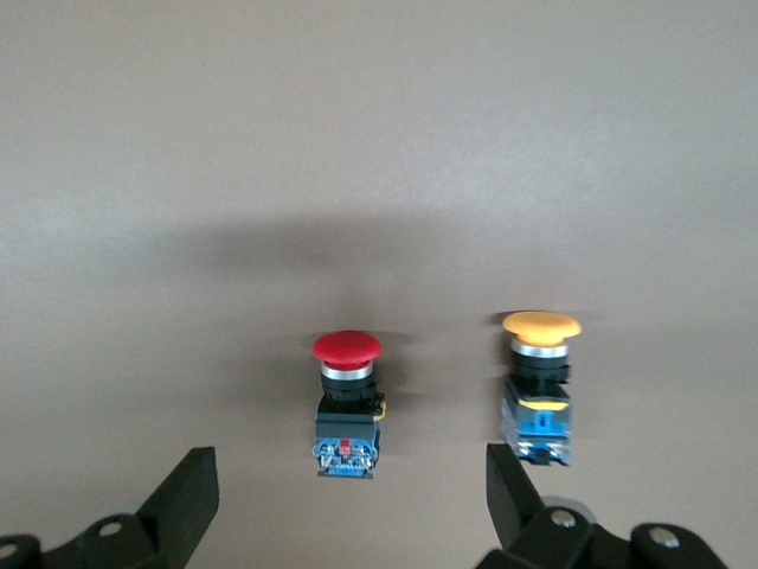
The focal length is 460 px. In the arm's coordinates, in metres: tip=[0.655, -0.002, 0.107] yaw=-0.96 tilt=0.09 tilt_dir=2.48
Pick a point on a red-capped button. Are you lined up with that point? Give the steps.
Red-capped button: pixel (346, 350)
Going straight down, the gripper lands at: (374, 372)
Error right in the picture ≈ -0.014 m
Error up in the picture ≈ 0.015 m
Picture right, in the arm's axes = (cos(yaw), sin(yaw)) = (cos(-0.96), sin(-0.96)) = (0.574, -0.819)
Picture up, in the arm's axes = (-sin(yaw), cos(yaw)) = (0.819, 0.574)
Move = error right · picture right + error up · picture up = -0.014 · (0.574, -0.819) + 0.015 · (0.819, 0.574) = (0.004, 0.020) m
Target = tip + move = (0.655, -0.002) + (0.004, 0.020) = (0.659, 0.018) m
Length of the move = √(0.004² + 0.020²) = 0.02040 m
Lined up (within 0.02 m)? 0.02040 ≥ 0.02, so no
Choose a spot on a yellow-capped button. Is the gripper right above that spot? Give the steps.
Yellow-capped button: pixel (535, 328)
Going straight down, the gripper lands at: (374, 372)
Error right in the picture ≈ 0.082 m
Error up in the picture ≈ 0.027 m
Picture right, in the arm's axes = (cos(yaw), sin(yaw)) = (cos(-0.96), sin(-0.96)) = (0.574, -0.819)
Picture up, in the arm's axes = (-sin(yaw), cos(yaw)) = (0.819, 0.574)
Move = error right · picture right + error up · picture up = 0.082 · (0.574, -0.819) + 0.027 · (0.819, 0.574) = (0.069, -0.052) m
Target = tip + move = (0.655, -0.002) + (0.069, -0.052) = (0.724, -0.054) m
Length of the move = √(0.069² + (-0.052)²) = 0.086 m
Lined up (within 0.02 m)? 0.086 ≥ 0.02, so no
